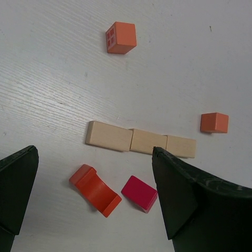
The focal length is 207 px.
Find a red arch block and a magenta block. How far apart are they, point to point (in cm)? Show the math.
Red arch block: pixel (95, 190), depth ≈ 26.1 cm
Magenta block: pixel (139, 194), depth ≈ 27.9 cm
Gap across the image ≈ 6.0 cm
Depth gap = 27.9 − 26.1 = 1.8 cm
Distance = √(gap across the image² + depth gap²) = √(6.0² + 1.8²) = 6.3 cm
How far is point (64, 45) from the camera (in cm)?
26.2
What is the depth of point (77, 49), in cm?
26.9
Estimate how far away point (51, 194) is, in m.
0.251
